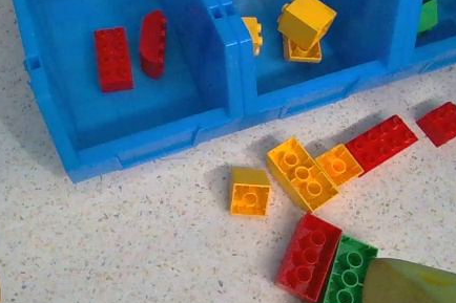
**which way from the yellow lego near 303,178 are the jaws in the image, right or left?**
Left.

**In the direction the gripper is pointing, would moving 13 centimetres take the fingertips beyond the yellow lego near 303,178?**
No.

